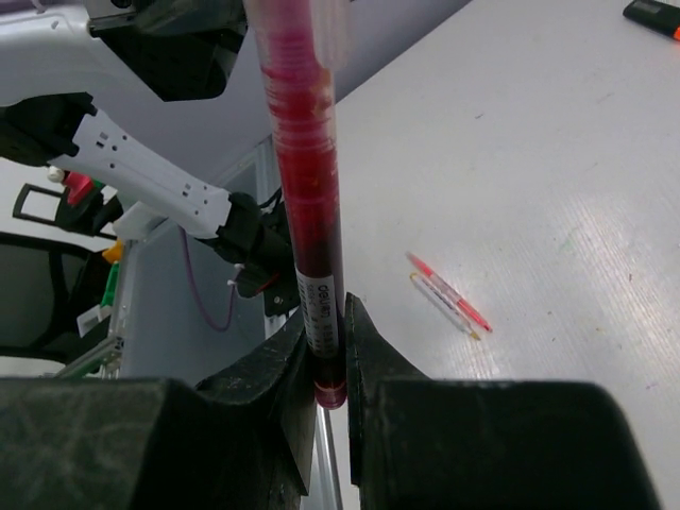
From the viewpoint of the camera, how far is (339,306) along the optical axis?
0.10 metres

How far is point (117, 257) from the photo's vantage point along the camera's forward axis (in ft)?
4.28

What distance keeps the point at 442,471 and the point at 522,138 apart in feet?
1.74

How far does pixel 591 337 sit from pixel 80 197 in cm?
156.7

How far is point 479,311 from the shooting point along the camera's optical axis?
0.45 metres

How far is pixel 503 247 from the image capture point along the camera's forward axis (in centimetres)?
45.9

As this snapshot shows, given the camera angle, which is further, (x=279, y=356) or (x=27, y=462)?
(x=279, y=356)

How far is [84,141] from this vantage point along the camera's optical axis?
1.318 ft

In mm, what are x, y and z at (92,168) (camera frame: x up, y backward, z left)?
(85, -414, 255)

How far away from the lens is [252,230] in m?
0.58

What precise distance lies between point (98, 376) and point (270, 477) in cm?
105.0

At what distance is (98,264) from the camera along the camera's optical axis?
1.45 meters

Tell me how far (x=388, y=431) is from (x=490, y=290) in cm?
44.4

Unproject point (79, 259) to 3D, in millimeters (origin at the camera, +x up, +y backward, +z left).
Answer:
(-24, -1504, 978)

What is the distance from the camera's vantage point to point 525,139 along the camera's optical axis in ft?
1.62

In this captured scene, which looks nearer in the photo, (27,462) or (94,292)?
(27,462)
